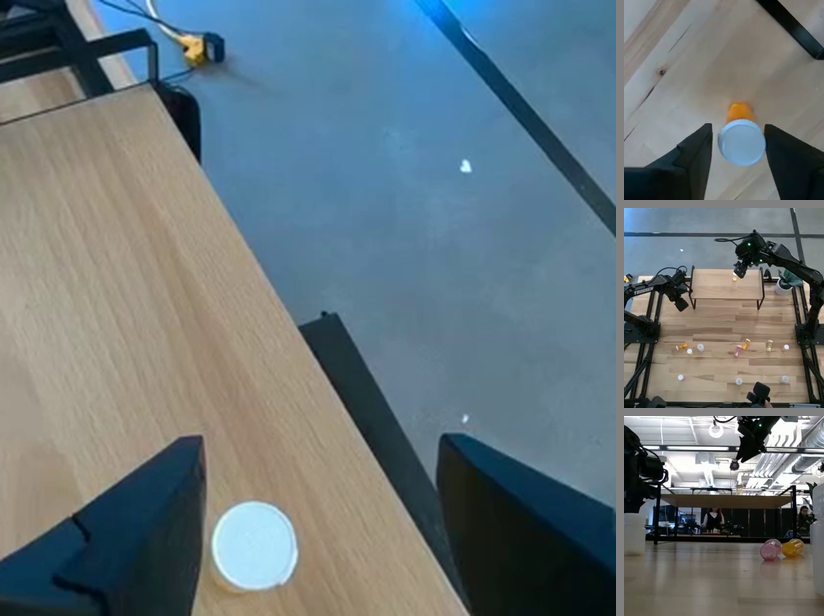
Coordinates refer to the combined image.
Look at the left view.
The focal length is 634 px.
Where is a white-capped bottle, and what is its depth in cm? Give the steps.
Pixel: (258, 547)
Opposite edges: (255, 502), (255, 591)
Size in pixels = 591 - 502 = 89 px
Actual size ≈ 2.6 cm
Distance = focal length × actual size / size in pixels = 634 × 2.6 / 89 = 18.5 cm
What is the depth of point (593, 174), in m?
1.75
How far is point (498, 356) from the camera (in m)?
1.47
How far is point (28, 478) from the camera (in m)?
0.25
